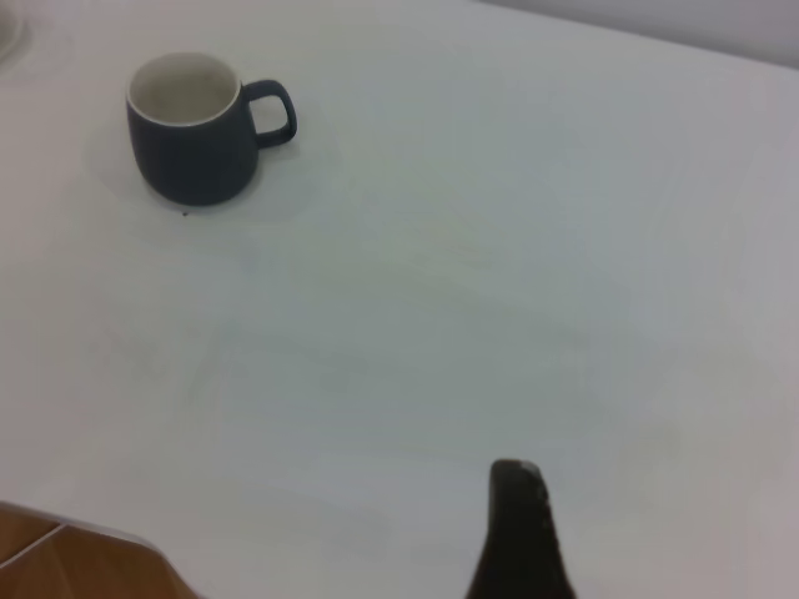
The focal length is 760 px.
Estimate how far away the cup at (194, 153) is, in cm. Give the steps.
Real span ≈ 10.9 cm
Edges: (176, 201), (228, 67)
Span in the image = √((228 − 176)² + (201 − 67)²) = 144 px
Distance = focal length × real span ÷ span in the image = 760 × 10.9 ÷ 144 = 57.5 cm
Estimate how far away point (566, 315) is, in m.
0.562
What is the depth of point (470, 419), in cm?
51.5
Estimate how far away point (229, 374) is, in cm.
52.3
